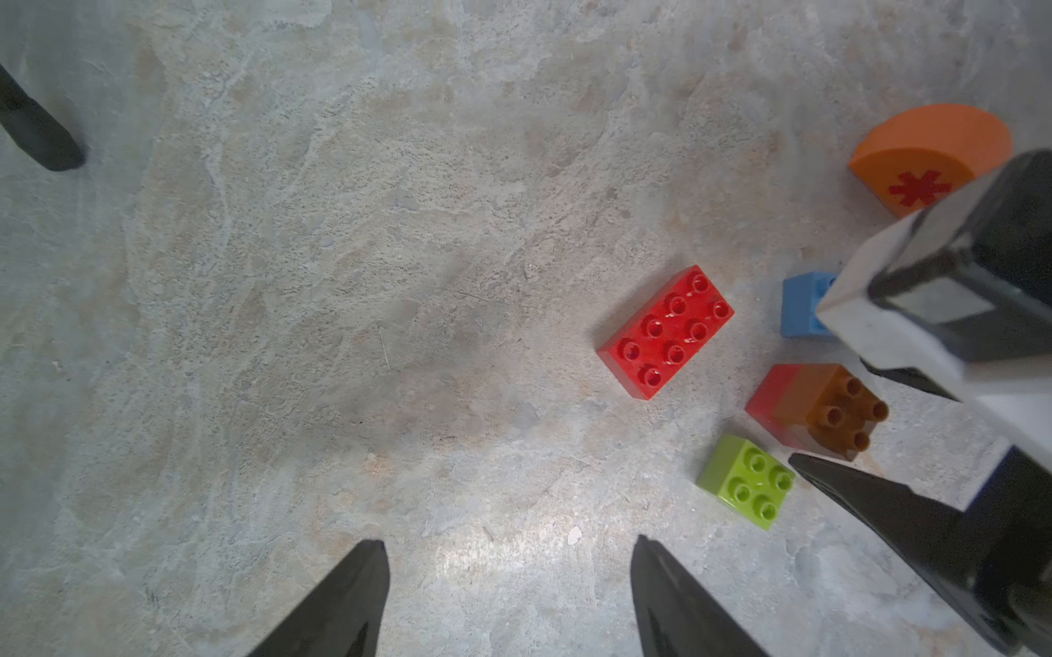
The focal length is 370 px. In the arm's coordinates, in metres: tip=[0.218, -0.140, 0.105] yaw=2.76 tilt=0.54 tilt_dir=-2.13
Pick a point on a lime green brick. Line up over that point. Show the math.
Lime green brick: at (750, 482)
Where the gripper would land: (493, 462)
Gap right in the image ≈ 0.129 m
Gap up in the image ≈ -0.009 m
Image right, in the arm's axes = (cos(yaw), sin(yaw)) = (cos(2.76), sin(2.76)) = (-0.928, 0.372)
Image up, in the arm's axes = (-sin(yaw), cos(yaw)) = (-0.372, -0.928)
Move = gap right · image right + gap up · image up = 0.129 · (-0.928, 0.372) + (-0.009) · (-0.372, -0.928) = (-0.116, 0.056) m
New position = tip + move = (0.218, -0.140) + (-0.116, 0.056) = (0.102, -0.084) m
Length of the move = √((-0.116)² + 0.056²) = 0.129 m
Lined up before the move (within 0.02 m)? 0.129 ≥ 0.02, so no
